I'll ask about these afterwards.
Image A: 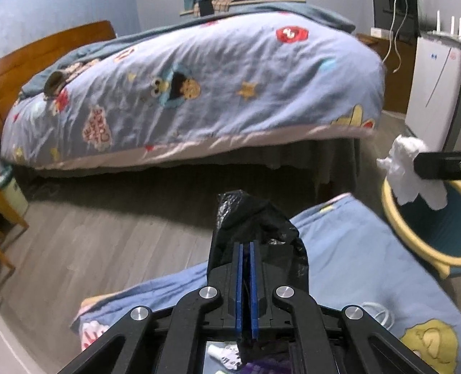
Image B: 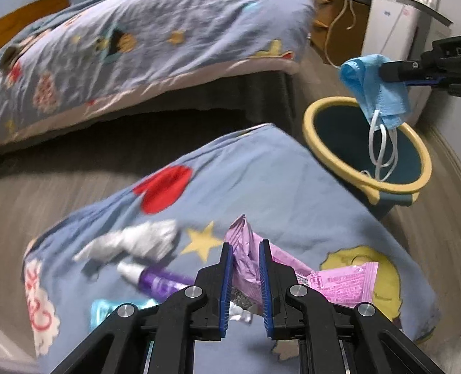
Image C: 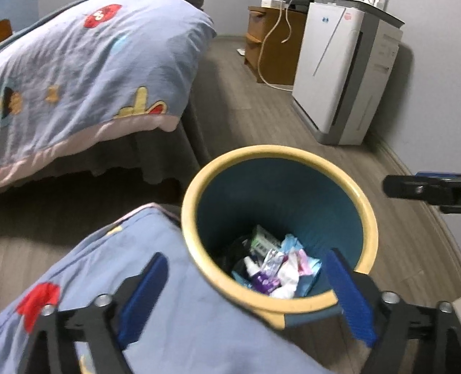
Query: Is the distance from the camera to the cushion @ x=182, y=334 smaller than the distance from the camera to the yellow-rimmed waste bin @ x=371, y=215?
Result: Yes
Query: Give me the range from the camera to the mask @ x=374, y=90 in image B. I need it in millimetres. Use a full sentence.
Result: In camera coordinates, the mask @ x=374, y=90 in image B has a depth of 150 millimetres.
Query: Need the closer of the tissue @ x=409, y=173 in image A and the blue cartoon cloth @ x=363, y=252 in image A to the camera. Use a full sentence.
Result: Out of the tissue @ x=409, y=173 in image A and the blue cartoon cloth @ x=363, y=252 in image A, closest to the camera is the tissue.
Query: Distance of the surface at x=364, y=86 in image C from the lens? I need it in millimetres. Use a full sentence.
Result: From the lens, the surface at x=364, y=86 in image C is about 652 millimetres away.
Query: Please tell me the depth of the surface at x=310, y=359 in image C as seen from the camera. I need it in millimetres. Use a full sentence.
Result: The range from the camera to the surface at x=310, y=359 in image C is 172 millimetres.
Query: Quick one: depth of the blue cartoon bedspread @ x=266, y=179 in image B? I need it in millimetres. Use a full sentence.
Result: Judging by eye, the blue cartoon bedspread @ x=266, y=179 in image B is 314 millimetres from the camera.
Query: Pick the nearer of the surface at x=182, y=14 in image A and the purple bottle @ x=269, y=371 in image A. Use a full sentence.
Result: Comparing how far the surface at x=182, y=14 in image A and the purple bottle @ x=269, y=371 in image A are from the camera, the nearer is the purple bottle @ x=269, y=371 in image A.
